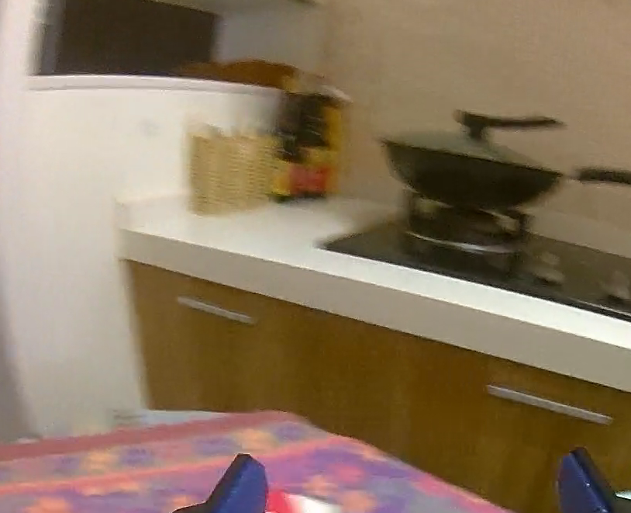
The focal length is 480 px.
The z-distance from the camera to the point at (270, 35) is 48.9 inches.
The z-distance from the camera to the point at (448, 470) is 22.8 inches.
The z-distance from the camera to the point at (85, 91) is 26.1 inches.
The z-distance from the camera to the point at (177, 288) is 29.8 inches.
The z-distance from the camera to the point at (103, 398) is 31.4 inches.
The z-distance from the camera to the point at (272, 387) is 27.7 inches.
